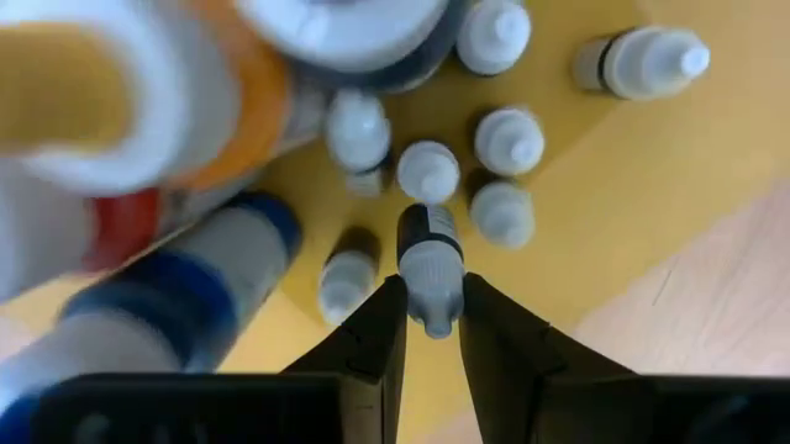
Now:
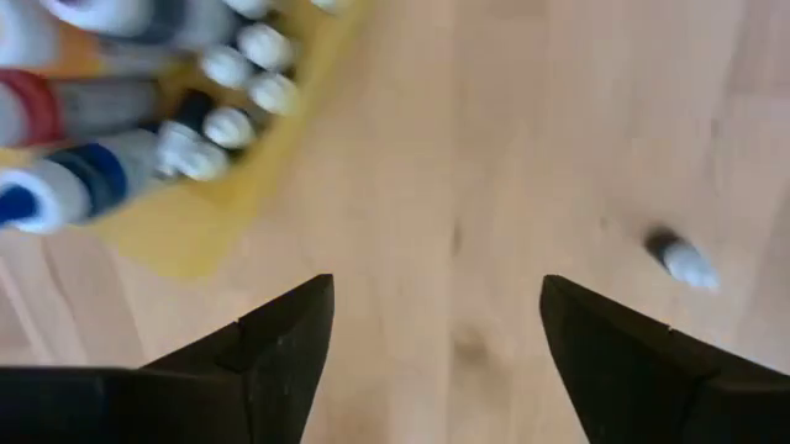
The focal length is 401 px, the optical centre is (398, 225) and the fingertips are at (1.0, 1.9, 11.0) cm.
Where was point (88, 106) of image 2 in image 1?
[191, 200]
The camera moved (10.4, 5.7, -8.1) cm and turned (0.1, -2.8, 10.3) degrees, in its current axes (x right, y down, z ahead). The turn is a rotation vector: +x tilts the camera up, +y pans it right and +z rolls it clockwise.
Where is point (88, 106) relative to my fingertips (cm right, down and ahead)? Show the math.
In image 1: (191, 200)
Lens distortion: small
With the camera's turn undone = (191, 200) rotated by (-0.1, 2.8, -10.3) degrees = (214, 236)
Disparity in y = 236 − 106 = 130 px
Pixels from centre = 236 − 225 = 11 px
Depth = (focal length × move down − pixels from centre × move ahead) / disparity = (401 × 5.7 − 11 × (-8.1)) / 130 = (2285.7 − (-89.1)) / 130 = 2374.8 / 130 = 18.3 cm
Right of the camera ≈ -14.4 cm
Down from the camera ≈ -5.5 cm
From the fingertips = (right, down, depth) − fingertips = (-14.4, -5.5, 18.3) − (1.0, 1.9, 11.0) = (-15.4, -7.4, 7.3) cm
If I closed now, would that point be between the fingertips? no
